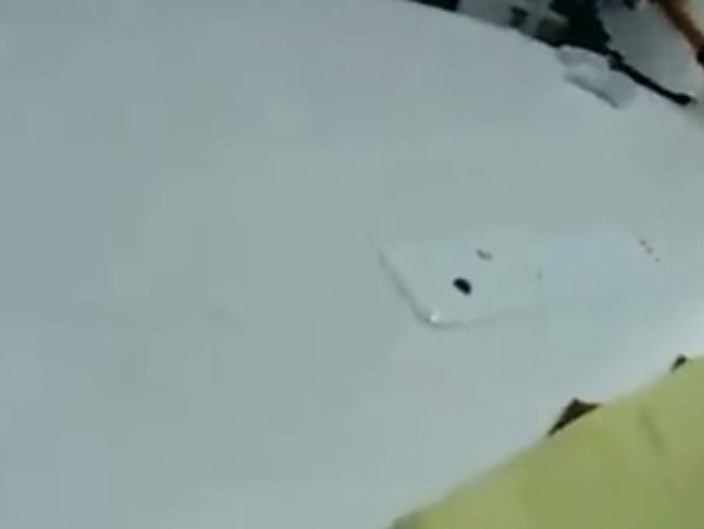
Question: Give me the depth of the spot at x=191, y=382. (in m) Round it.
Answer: Close to 0.17 m.

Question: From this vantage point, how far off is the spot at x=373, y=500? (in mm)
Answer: 150 mm, roughly.

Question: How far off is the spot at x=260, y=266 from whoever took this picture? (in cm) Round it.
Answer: Around 22 cm.

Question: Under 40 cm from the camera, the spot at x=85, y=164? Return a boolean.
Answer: true

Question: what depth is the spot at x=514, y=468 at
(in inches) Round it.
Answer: Maybe 6 in.

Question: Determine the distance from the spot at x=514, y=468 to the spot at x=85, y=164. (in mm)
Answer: Looks like 260 mm.

